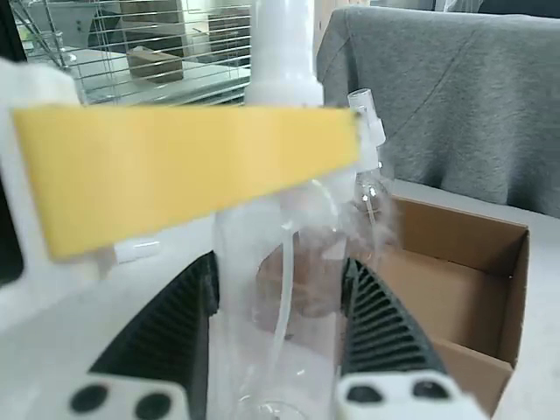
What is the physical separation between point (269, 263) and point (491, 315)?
0.263 metres

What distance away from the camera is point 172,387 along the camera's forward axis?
0.246 feet

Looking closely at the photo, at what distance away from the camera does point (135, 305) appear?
12.50 inches

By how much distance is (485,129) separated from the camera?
43.8 cm

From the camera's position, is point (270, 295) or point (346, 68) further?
point (346, 68)

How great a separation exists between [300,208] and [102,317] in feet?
0.828

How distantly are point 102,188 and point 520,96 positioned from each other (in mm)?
447

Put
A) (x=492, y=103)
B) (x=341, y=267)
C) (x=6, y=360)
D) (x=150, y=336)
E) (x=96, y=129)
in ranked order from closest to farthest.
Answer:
(x=96, y=129) → (x=150, y=336) → (x=341, y=267) → (x=6, y=360) → (x=492, y=103)

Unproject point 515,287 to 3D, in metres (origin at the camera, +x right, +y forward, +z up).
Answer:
(0.177, 0.308, -0.060)

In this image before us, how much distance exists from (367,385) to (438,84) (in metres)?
0.433

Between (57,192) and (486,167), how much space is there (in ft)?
1.573

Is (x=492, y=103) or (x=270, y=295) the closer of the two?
(x=270, y=295)

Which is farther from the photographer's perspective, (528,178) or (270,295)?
(528,178)

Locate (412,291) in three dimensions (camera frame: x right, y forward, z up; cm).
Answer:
(10.4, 32.9, -6.8)

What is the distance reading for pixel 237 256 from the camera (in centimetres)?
12.0

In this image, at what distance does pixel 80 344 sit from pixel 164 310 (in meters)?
0.225

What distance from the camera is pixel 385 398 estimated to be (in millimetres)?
74

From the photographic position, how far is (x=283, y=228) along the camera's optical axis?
0.115 meters

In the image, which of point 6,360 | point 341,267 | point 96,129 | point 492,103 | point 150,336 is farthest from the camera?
point 492,103

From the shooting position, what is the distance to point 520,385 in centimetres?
25.4

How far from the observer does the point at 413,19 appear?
16.79 inches

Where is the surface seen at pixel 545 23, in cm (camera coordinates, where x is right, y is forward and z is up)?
(23.9, 36.3, 17.3)

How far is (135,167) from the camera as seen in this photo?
6.9cm
